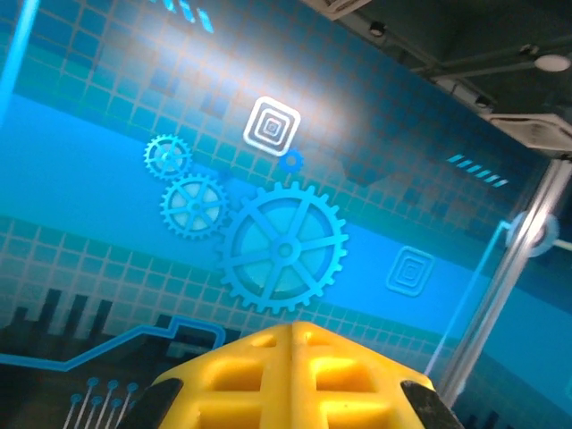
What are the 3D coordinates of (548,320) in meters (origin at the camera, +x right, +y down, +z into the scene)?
(0.609, 0.247, 0.798)

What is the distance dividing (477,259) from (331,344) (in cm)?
95.3

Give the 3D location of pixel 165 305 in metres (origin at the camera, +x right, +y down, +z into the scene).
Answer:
(-0.233, 0.177, 0.672)

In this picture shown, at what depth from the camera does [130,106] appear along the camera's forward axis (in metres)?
0.57

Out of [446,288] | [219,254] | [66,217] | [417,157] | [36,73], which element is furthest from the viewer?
[446,288]

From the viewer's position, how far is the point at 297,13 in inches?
23.99

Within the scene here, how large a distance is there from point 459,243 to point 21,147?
924 mm

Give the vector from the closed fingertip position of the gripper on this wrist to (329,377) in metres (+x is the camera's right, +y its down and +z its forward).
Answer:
(0.008, 0.000, -0.021)

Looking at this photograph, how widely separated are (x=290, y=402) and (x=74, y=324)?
70.4 centimetres

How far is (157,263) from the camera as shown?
64.8 centimetres

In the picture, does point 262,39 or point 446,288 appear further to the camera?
point 446,288

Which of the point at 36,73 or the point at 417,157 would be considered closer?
the point at 36,73

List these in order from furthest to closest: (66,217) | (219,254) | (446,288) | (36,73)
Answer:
(446,288), (219,254), (66,217), (36,73)

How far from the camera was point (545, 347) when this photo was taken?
78.8cm

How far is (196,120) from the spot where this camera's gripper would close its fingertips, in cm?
57.3

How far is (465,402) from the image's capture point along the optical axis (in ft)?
2.99

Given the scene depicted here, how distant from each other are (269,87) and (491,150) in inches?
21.86

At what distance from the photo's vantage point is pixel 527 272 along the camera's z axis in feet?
2.86

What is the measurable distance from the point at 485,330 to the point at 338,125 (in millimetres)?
678

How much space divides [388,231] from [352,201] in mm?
121

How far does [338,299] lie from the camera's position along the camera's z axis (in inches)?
31.33

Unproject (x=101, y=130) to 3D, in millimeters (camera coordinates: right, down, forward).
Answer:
(-302, -137, 564)

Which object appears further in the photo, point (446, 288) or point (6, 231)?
point (446, 288)

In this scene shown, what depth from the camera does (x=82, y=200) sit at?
0.58 meters

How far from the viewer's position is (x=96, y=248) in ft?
1.99

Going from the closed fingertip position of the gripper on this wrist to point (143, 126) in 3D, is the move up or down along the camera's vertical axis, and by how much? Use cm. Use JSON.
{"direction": "up", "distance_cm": 18.2}

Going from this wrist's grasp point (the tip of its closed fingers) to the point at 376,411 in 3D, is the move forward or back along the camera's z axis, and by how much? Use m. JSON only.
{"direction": "back", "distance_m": 0.035}
